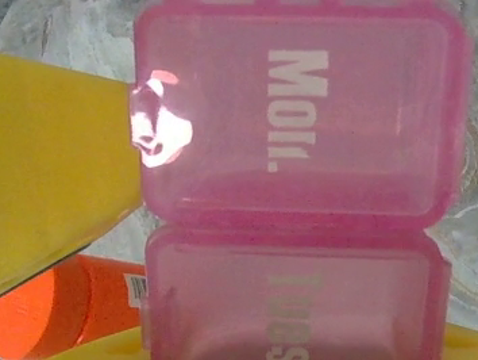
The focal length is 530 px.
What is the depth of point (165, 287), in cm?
6.9
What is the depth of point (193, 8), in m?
0.06
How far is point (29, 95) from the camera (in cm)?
8.1
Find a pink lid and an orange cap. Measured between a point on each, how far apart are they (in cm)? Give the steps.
Pink lid: pixel (297, 111), depth ≈ 6.4 cm
Orange cap: pixel (35, 321), depth ≈ 22.9 cm
Gap in the image plane ≈ 13.6 cm
Depth gap = 22.9 - 6.4 = 16.5 cm
Distance = √(gap in the image plane² + depth gap²) = √(13.6² + 16.5²) = 21.4 cm
